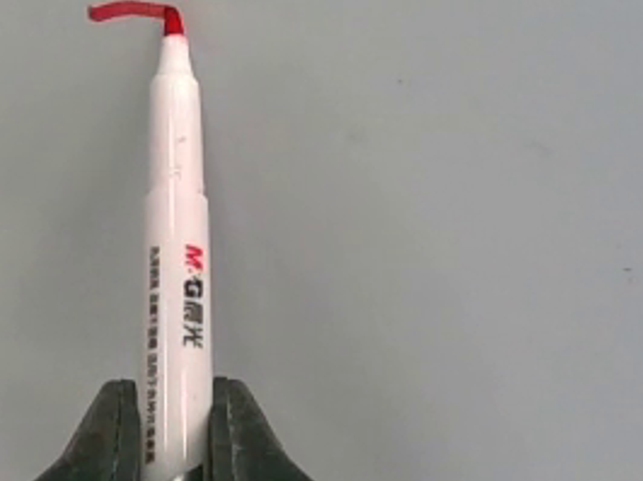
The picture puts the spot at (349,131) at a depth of seventeen centimetres.
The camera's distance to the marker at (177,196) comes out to fourteen centimetres.
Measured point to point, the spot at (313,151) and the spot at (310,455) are eight centimetres apart.
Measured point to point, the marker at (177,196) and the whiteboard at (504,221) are seven centimetres apart.
